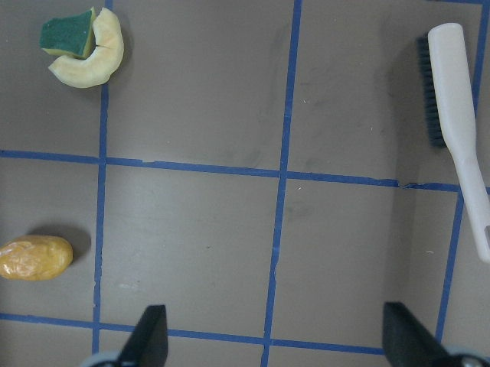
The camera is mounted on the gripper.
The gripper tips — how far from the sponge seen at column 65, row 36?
Around 436 millimeters
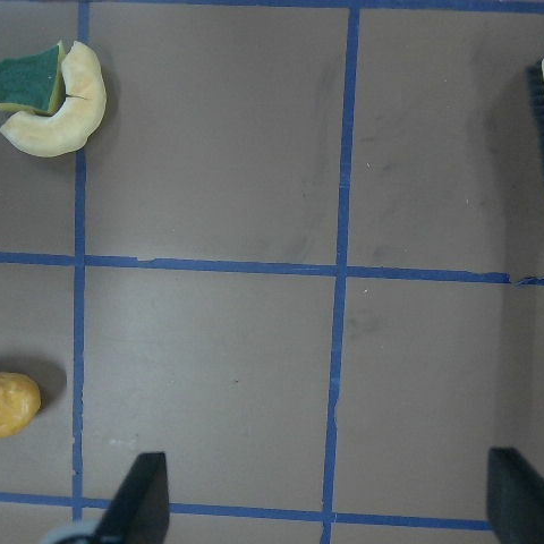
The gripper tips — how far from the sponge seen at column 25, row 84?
Around 435 millimeters
